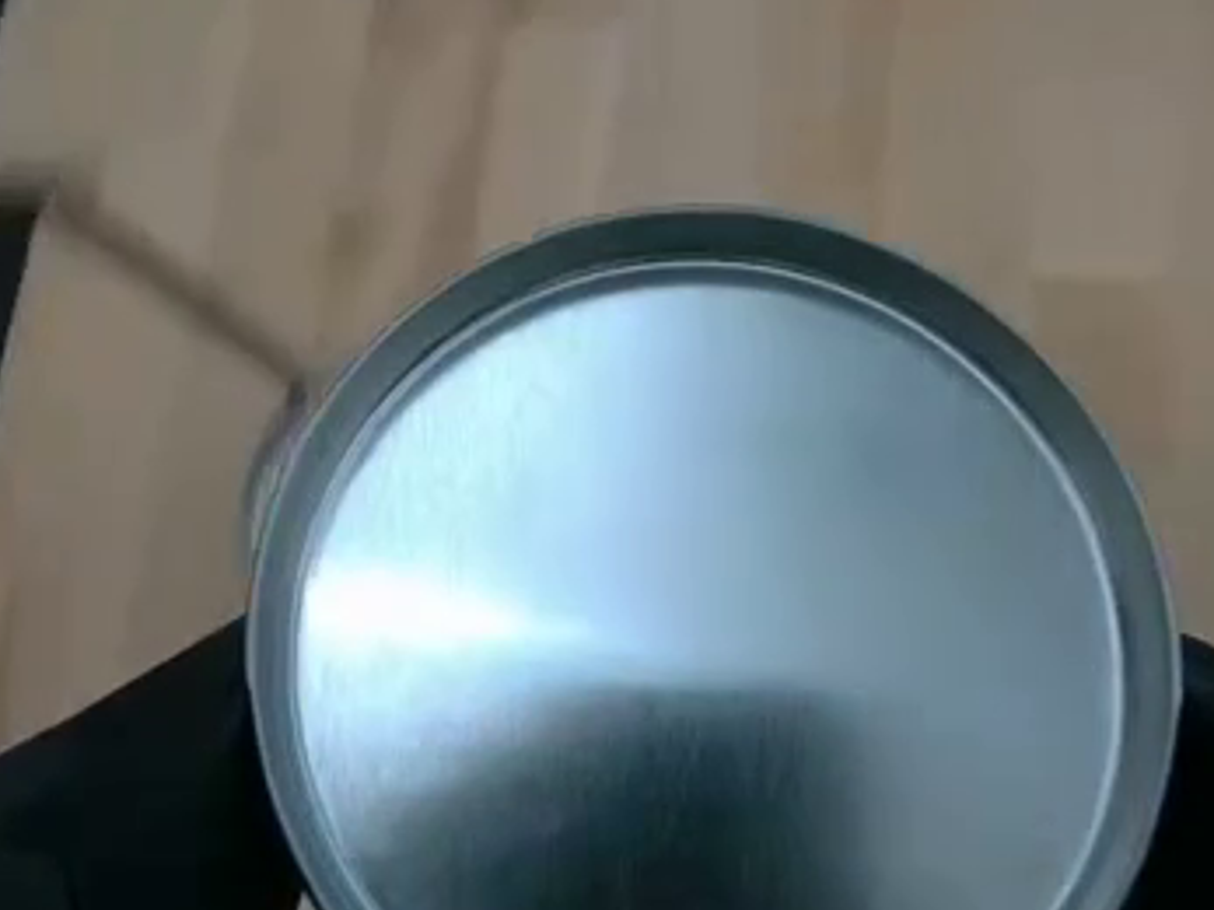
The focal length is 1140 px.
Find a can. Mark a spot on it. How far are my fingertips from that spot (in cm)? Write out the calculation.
Where the fingertips would meet: at (693, 626), depth: about 10.9 cm
Can: at (701, 635), depth: about 7.9 cm
Ahead = object depth - fingertip depth = 7.9 - 10.9 = -3.0 cm
Right of the fingertips: about -0.2 cm
Down from the fingertips: about -0.4 cm
Total distance = sqrt(ahead^2 + right^2 + down^2) = sqrt((-3.0)^2 + (-0.2)^2 + (-0.4)^2) = 3.0 cm
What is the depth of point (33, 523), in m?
0.39
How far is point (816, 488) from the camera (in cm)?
8.2
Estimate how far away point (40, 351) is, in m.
0.40
